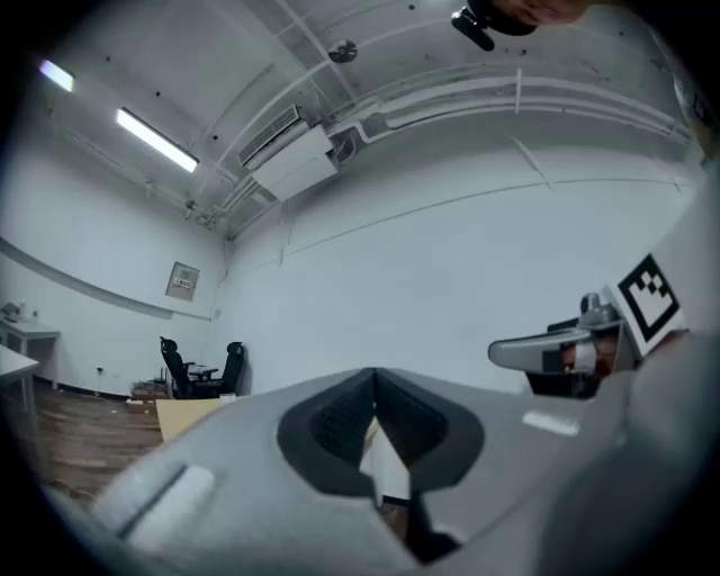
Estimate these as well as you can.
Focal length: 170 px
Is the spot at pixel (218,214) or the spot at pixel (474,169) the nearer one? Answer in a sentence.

The nearer one is the spot at pixel (474,169).

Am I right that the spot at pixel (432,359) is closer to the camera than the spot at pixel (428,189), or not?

yes

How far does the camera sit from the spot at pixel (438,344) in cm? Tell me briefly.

Estimated at 87.3 cm.

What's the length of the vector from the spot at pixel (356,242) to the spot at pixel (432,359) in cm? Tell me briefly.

About 101.1 cm.

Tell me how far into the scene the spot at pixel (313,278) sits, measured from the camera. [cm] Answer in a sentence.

It's roughly 145.0 cm from the lens.

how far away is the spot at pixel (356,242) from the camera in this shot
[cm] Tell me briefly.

About 135.2 cm.

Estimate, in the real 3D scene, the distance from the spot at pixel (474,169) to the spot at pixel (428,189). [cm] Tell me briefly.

Around 42.9 cm.

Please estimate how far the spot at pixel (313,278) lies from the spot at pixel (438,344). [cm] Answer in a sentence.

I'd say 111.0 cm.

